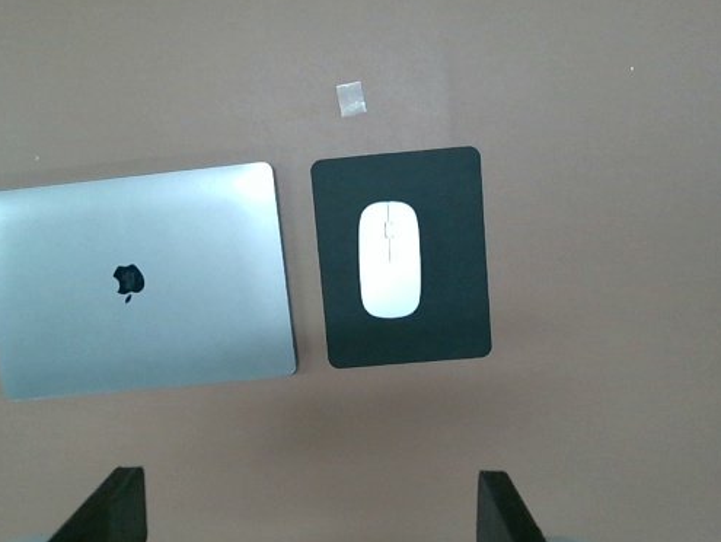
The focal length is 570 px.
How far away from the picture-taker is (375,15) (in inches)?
20.62

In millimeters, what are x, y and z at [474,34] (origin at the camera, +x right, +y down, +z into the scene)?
(105, -220, 526)

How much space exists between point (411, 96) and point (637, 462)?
433 millimetres

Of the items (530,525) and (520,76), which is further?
(520,76)

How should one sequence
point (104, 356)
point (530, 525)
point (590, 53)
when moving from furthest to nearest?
point (104, 356), point (590, 53), point (530, 525)

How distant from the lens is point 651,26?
0.523 metres

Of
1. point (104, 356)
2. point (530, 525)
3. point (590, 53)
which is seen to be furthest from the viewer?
point (104, 356)

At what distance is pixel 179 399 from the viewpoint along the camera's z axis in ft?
1.890

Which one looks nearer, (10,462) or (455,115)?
(455,115)

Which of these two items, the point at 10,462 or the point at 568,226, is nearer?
the point at 568,226

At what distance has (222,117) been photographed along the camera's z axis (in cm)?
53.8

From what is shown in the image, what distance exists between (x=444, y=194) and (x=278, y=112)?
6.97 inches

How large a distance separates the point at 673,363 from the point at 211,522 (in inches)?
19.79

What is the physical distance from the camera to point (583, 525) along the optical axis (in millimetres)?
591

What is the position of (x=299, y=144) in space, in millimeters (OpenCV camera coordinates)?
(-59, -121, 541)

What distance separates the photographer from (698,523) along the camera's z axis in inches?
23.19

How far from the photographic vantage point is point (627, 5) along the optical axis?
521 millimetres

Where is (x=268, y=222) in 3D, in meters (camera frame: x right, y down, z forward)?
(-0.088, -0.047, 0.540)

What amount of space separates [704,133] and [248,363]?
1.610ft

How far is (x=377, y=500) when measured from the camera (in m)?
0.589

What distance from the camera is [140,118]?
539mm

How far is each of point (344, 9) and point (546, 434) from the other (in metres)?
0.462

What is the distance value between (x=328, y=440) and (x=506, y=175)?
319 mm
